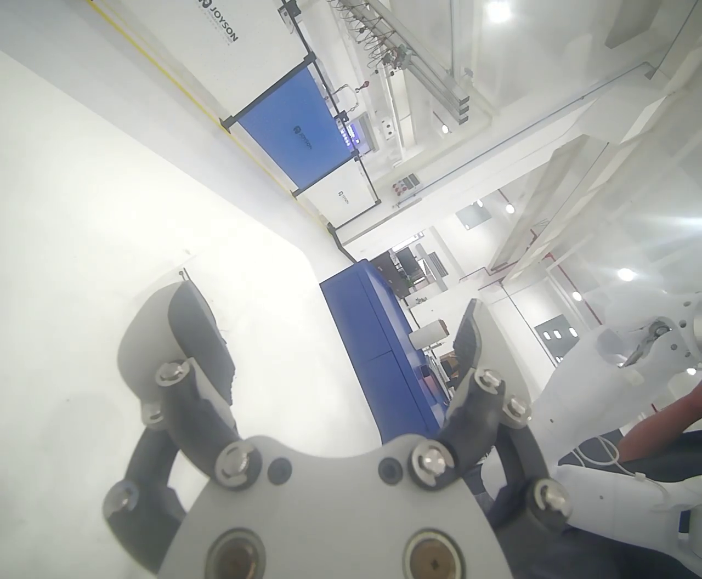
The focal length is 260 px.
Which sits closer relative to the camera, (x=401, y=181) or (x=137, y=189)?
(x=137, y=189)

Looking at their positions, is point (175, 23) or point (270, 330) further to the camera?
point (175, 23)

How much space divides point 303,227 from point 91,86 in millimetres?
2549

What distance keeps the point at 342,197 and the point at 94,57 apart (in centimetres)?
341.6

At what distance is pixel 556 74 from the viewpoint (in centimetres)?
375.4

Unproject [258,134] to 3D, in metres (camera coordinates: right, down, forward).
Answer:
(-0.966, -1.835, 3.040)

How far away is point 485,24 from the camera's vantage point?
12.203 ft

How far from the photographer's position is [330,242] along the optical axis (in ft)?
15.489

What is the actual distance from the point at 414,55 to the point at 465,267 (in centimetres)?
478.3

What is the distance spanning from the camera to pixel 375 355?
0.779 metres

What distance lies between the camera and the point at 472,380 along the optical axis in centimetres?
8.2

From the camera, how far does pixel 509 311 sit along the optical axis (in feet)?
21.405

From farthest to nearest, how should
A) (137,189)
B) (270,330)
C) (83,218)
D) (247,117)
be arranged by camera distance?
(247,117)
(270,330)
(137,189)
(83,218)

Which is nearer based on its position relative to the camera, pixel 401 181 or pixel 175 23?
pixel 175 23

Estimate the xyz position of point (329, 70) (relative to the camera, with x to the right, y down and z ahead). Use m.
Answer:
(-0.192, -3.953, 4.575)

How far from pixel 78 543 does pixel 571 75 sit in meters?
6.320

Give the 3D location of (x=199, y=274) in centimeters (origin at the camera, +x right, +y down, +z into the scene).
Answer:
(-20.0, -2.1, 36.8)

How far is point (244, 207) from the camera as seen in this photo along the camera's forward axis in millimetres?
2278

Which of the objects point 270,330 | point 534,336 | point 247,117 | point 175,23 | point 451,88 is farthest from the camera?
point 534,336

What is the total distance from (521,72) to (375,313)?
5.553 m

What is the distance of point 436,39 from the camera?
4.206 m

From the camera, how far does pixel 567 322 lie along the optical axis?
237.05 inches

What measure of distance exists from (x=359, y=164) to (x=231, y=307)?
4087mm
